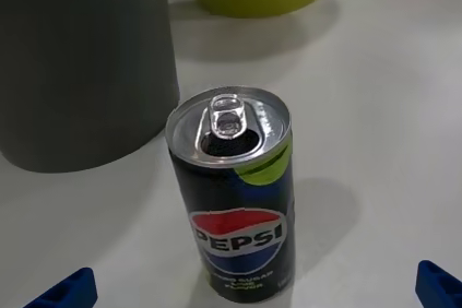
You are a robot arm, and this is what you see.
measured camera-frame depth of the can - 6.3 in.
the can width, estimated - 1.9 in.
